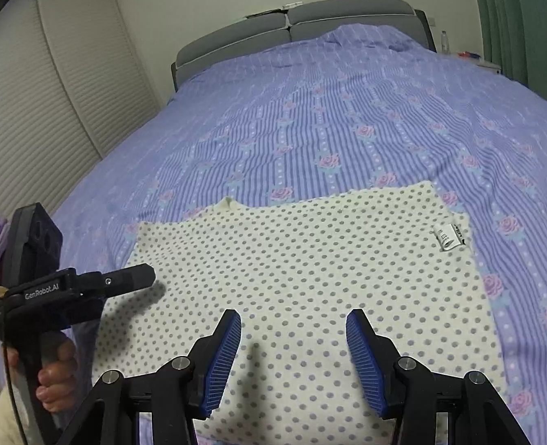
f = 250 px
- depth at pixel column 267, row 99: 49.8cm
- closer: pixel column 465, row 172 or pixel column 182, row 203: pixel column 465, row 172
- pixel column 296, row 50/pixel column 169, row 86 farther from lens: pixel column 169, row 86
- distance camera to pixel column 225, row 393: 12.7cm
